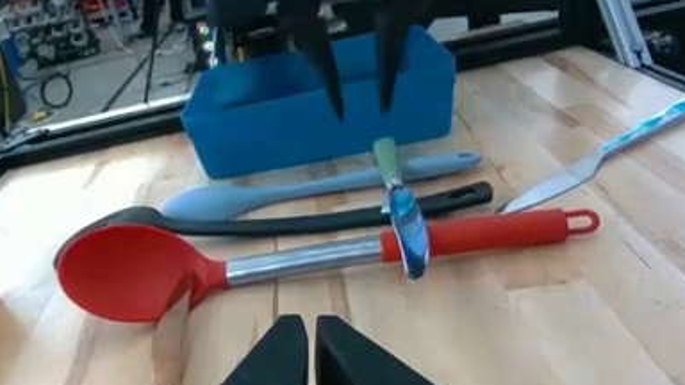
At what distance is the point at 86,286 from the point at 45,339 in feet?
0.193

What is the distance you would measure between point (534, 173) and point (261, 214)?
0.699ft

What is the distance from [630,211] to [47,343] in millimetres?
391

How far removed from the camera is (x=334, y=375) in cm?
8.6

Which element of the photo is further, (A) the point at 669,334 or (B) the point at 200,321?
(B) the point at 200,321

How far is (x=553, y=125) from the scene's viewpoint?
0.540m

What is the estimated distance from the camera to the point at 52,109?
434.7 cm

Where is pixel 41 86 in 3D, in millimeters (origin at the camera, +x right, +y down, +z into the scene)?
(-2411, -863, 4407)

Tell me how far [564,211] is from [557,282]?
83 millimetres

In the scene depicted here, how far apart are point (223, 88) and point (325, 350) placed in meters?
0.639

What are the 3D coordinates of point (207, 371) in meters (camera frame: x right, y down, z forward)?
(-0.076, 0.101, 0.312)

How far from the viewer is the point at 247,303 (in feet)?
1.199

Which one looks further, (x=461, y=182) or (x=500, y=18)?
(x=500, y=18)

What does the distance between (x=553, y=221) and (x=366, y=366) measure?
31.6 cm

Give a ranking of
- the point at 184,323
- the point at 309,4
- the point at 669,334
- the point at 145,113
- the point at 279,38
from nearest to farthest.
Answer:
1. the point at 669,334
2. the point at 184,323
3. the point at 309,4
4. the point at 279,38
5. the point at 145,113

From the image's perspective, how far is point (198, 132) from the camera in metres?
0.528

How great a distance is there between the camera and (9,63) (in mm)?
4401

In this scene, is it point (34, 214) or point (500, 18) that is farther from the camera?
point (500, 18)

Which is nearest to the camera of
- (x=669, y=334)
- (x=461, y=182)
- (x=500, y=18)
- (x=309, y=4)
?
(x=669, y=334)

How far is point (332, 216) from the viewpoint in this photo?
1.439 feet

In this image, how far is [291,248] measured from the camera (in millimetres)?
421

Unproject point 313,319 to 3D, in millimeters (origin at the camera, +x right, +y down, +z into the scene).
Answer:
(-18, 76, 341)

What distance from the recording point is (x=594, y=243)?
0.370 metres
